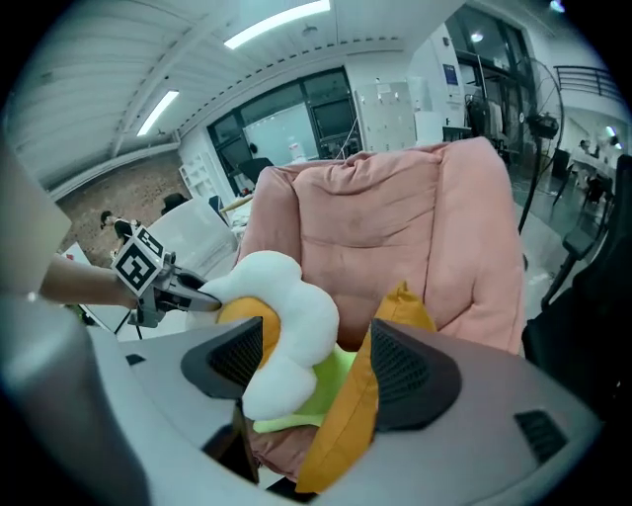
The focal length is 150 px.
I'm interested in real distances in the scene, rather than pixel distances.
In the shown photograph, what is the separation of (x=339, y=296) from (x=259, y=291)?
9.50 inches

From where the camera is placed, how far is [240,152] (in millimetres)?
3254

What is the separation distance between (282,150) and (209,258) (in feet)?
10.98

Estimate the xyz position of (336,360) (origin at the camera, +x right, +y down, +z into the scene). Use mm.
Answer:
(42, 248, 290)

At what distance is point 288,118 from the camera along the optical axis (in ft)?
8.81

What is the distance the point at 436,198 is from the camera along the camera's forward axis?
258 millimetres

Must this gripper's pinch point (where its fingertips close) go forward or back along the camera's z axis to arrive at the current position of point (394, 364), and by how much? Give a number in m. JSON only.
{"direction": "back", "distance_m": 0.049}

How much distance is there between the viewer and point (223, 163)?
3412 millimetres

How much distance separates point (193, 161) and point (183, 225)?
3909 millimetres

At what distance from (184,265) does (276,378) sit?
88.8 centimetres

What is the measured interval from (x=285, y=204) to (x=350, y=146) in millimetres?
3369

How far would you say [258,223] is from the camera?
0.41 m

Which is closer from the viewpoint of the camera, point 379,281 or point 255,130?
point 379,281

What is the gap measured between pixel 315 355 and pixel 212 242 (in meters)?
0.96

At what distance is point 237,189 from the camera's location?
3.95m

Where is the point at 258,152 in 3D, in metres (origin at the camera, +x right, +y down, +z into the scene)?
(-1.489, -2.438, 3.231)

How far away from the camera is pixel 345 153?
2.99m

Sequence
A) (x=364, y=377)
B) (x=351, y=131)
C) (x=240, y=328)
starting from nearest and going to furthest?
(x=240, y=328) < (x=364, y=377) < (x=351, y=131)

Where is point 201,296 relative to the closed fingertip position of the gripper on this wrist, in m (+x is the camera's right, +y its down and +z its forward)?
(-0.193, 0.029, 0.109)

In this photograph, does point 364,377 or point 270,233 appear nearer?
point 364,377

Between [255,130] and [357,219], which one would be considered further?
[255,130]

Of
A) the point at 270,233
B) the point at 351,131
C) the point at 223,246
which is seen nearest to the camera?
the point at 270,233

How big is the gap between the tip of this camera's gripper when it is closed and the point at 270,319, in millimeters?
169

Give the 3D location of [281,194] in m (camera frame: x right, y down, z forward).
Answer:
(-0.105, -0.163, 0.418)

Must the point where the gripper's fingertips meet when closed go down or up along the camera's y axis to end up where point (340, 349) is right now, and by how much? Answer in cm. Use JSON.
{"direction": "down", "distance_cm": 18.3}

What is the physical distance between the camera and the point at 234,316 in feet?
0.72

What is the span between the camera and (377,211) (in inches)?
12.60
